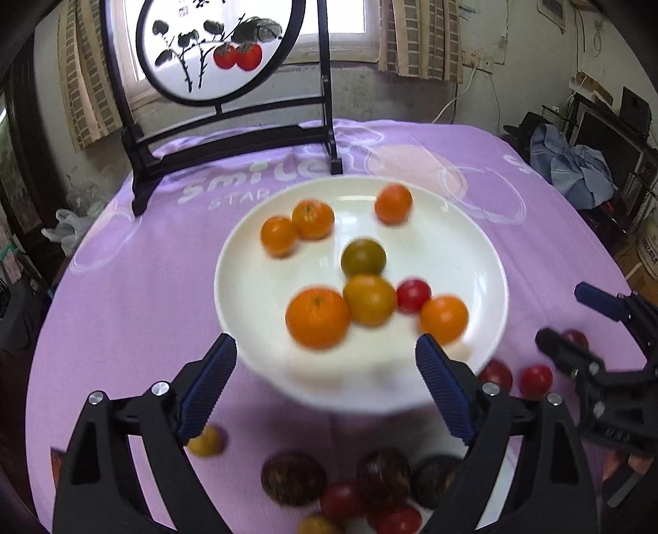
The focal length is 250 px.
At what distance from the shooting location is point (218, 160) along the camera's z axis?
0.377 metres

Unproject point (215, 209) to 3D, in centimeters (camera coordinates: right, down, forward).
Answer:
(-14.4, -8.0, 30.5)

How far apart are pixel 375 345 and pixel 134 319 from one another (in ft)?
0.780

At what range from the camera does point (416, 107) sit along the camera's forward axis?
87.0cm

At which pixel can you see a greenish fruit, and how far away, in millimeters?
(363, 256), 199 millimeters

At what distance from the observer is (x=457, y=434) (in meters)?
0.063

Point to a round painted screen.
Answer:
(213, 46)

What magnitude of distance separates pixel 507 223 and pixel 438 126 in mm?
330

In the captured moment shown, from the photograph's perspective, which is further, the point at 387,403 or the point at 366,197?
the point at 366,197

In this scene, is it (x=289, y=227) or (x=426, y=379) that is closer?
(x=426, y=379)

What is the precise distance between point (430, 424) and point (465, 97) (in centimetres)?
124.3

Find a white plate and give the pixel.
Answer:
(256, 263)

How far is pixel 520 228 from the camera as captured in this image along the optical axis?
262 mm

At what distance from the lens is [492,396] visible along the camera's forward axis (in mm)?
63

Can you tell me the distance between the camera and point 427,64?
58.9cm

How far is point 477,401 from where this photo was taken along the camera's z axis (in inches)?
2.53

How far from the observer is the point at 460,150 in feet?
1.282

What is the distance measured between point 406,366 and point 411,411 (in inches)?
1.36

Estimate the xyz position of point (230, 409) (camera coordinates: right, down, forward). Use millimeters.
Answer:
(-70, 104, 158)

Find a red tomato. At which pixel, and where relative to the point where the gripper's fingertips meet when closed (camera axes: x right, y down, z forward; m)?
(412,295), offset (0.067, -0.016, 0.052)
